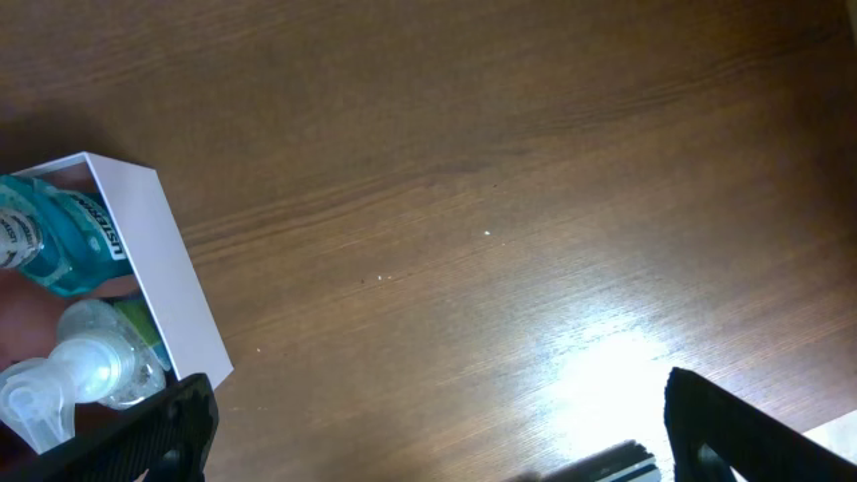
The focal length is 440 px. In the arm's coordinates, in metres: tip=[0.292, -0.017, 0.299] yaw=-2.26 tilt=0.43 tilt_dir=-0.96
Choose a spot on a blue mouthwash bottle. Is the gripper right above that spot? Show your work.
Blue mouthwash bottle: at (60, 245)
Where the gripper would land: (385, 271)
Error right in the image ≈ -0.188 m
Error up in the image ≈ 0.027 m
Image right, in the arm's axes = (cos(yaw), sin(yaw)) = (cos(-2.26), sin(-2.26)) = (-0.636, -0.772)
Image up, in the arm's axes = (-sin(yaw), cos(yaw)) = (0.772, -0.636)
Move = error right × image right + error up × image up = -0.188 × (-0.636, -0.772) + 0.027 × (0.772, -0.636) = (0.140, 0.128) m
Goal = tip + move = (0.292, -0.017) + (0.140, 0.128) = (0.432, 0.111) m
Length of the move = √(0.140² + 0.128²) = 0.190 m
Lined up (within 0.02 m)? 0.190 ≥ 0.02, so no
